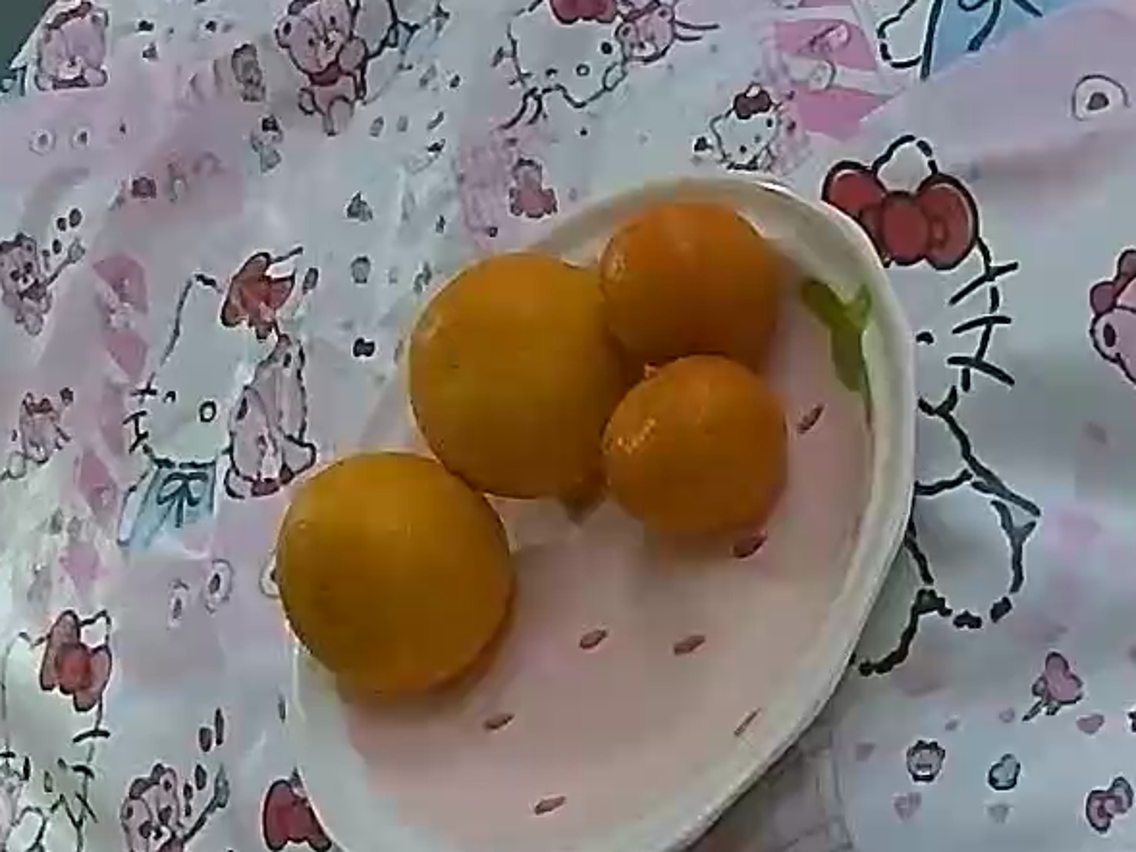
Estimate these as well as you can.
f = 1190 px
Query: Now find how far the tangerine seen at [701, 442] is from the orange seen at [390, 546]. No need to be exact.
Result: 82 mm
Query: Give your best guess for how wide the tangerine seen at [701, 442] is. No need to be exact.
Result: 42 mm
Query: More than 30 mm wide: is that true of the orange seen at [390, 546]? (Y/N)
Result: Y
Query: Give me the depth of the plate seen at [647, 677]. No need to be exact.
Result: 283 mm
